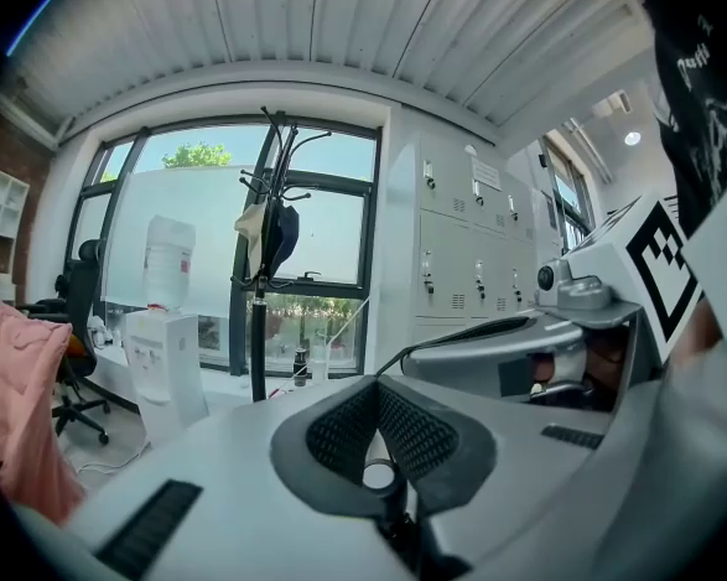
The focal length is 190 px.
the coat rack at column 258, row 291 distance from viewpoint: 57.8 cm
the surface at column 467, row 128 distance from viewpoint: 126.3 cm
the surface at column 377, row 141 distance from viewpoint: 137.5 cm
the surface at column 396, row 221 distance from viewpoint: 88.6 cm
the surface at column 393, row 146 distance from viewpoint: 112.8 cm
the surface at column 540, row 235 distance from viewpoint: 98.0 cm
